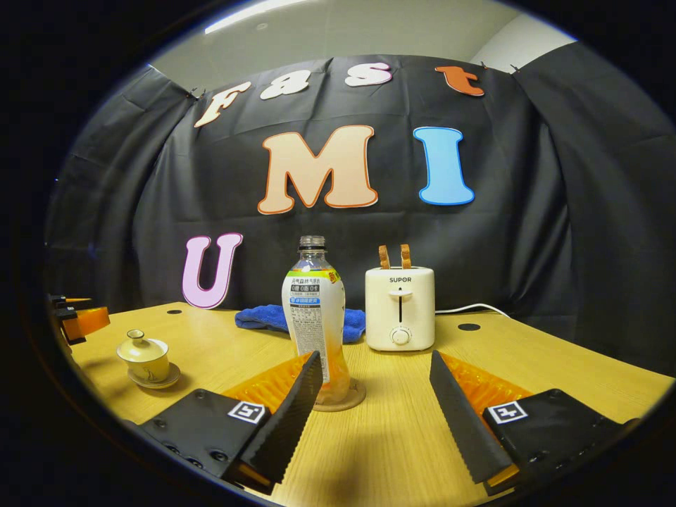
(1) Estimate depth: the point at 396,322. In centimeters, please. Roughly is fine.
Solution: I'd say 38 cm.
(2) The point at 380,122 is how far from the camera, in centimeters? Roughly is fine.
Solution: Roughly 67 cm from the viewpoint.
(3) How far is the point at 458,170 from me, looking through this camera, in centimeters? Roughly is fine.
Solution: It's roughly 60 cm from the lens.
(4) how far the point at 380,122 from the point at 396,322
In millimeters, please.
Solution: Roughly 726 mm.
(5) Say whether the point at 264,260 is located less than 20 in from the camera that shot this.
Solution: no
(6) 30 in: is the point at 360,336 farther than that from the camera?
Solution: no
